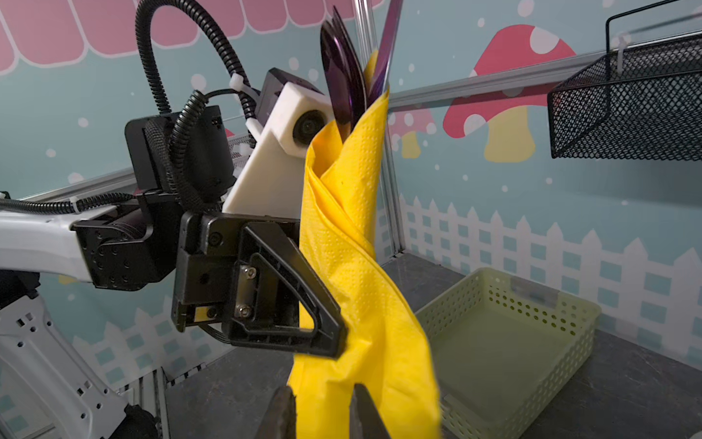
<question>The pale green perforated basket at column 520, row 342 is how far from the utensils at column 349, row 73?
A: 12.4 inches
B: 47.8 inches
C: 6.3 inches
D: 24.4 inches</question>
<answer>D: 24.4 inches</answer>
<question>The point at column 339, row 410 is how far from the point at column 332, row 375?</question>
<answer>0.6 inches</answer>
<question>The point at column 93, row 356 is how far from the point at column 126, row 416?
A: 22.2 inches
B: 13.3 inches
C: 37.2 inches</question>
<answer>B: 13.3 inches</answer>
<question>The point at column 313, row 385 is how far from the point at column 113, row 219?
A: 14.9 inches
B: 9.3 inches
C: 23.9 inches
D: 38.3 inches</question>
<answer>B: 9.3 inches</answer>
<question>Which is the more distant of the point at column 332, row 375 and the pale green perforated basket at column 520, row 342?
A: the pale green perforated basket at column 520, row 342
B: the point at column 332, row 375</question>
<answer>A: the pale green perforated basket at column 520, row 342</answer>
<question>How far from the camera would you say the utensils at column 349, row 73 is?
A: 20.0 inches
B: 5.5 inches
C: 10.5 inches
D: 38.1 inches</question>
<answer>B: 5.5 inches</answer>
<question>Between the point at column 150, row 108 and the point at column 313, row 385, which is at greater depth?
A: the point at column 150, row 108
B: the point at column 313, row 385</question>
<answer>A: the point at column 150, row 108</answer>
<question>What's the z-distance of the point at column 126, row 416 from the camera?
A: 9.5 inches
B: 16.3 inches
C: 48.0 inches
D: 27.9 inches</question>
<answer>B: 16.3 inches</answer>
